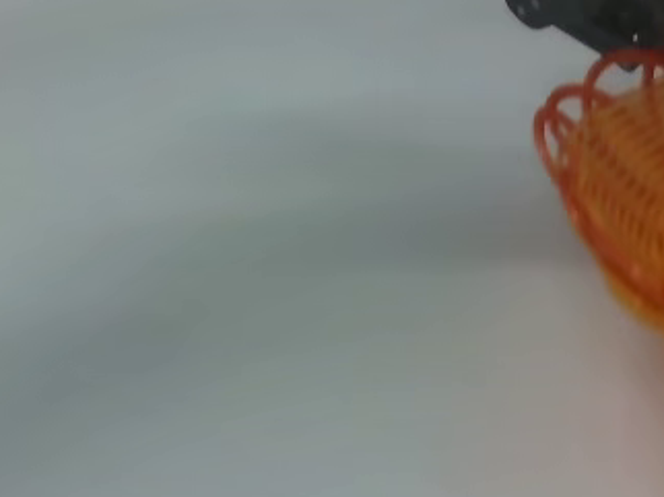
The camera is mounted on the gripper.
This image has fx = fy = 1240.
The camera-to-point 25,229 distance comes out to 17 inches.
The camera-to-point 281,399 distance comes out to 14 inches.
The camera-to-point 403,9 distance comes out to 23 inches.
